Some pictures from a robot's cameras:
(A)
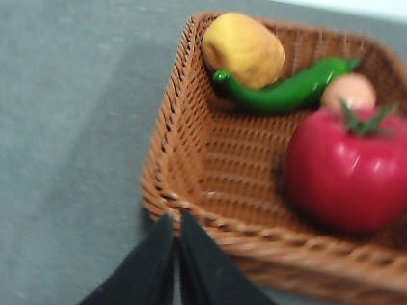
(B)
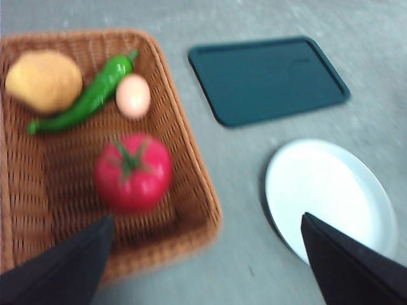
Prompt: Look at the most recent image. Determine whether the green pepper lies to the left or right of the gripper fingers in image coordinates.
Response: Left

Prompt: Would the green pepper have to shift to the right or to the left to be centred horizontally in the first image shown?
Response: Left

